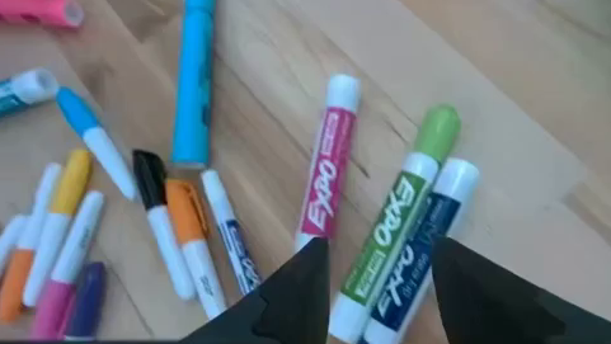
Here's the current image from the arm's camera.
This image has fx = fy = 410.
1. If I crop a thin strip at a time from the right side, which of the green marker at (437, 133) or the yellow marker at (76, 173) stays in the picture longer?
the yellow marker
2. If I crop a thin strip at a time from the right side, which of the green marker at (437, 133) or the yellow marker at (76, 173) stays in the picture longer?
the yellow marker
